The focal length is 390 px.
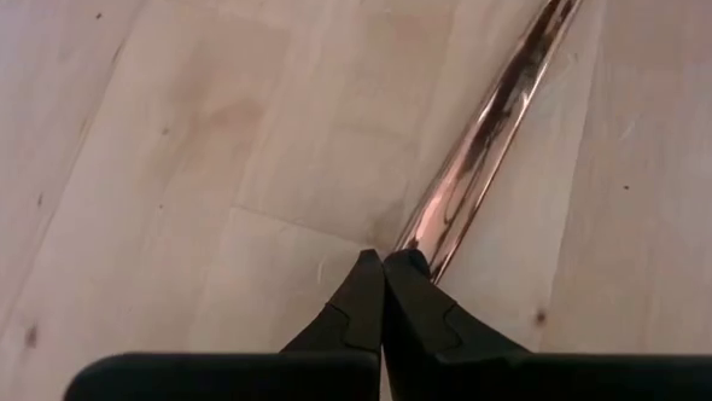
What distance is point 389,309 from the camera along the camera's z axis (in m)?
0.080

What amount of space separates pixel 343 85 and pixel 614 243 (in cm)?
10.4

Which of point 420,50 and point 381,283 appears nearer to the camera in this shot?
point 381,283

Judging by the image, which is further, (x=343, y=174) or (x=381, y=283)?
(x=343, y=174)

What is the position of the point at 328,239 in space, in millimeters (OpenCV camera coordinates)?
(-9, 13, 125)

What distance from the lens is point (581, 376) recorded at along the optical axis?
3.6 centimetres

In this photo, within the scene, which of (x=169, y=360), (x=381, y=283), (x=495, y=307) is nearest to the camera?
(x=169, y=360)

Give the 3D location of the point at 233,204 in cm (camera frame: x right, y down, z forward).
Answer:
(-4.0, 0.1, 12.5)

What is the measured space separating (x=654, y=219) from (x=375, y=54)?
0.108 metres

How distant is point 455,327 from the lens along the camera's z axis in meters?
0.065

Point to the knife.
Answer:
[478,167]

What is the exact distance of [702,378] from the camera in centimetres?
3.6

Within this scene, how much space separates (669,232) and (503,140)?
0.063m

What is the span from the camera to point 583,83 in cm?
13.5

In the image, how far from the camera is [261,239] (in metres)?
0.124

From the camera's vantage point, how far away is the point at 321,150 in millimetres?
128

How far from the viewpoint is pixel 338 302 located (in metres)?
0.073

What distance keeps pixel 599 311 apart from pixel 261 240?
0.364ft
